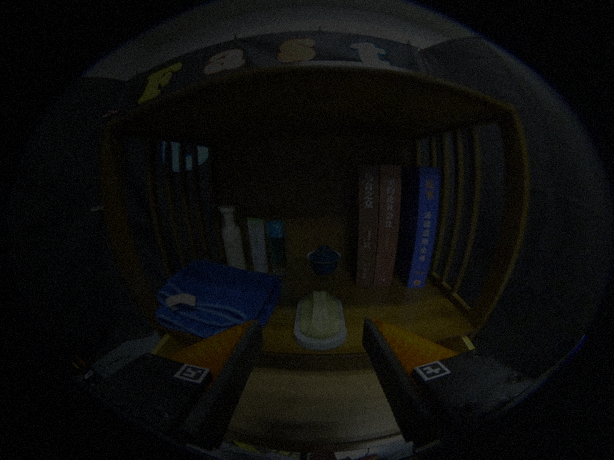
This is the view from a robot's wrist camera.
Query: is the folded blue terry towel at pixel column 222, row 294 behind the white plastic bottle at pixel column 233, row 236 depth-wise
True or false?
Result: false
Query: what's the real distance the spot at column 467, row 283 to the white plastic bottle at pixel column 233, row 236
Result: It comes to 946mm.
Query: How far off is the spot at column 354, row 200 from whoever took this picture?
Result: 503mm.
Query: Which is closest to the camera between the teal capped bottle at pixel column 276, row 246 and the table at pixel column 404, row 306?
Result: The table is closer to the camera.
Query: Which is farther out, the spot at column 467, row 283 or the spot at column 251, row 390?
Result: The spot at column 467, row 283, it's more distant.
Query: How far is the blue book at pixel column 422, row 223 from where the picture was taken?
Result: Its depth is about 330mm.
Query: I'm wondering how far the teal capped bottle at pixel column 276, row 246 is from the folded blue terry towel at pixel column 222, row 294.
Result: Roughly 182mm.
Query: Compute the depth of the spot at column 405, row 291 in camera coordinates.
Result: Roughly 361mm.
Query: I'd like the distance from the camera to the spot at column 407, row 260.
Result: It's roughly 380mm from the lens.
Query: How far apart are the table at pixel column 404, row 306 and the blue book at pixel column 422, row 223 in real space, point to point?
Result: approx 171mm
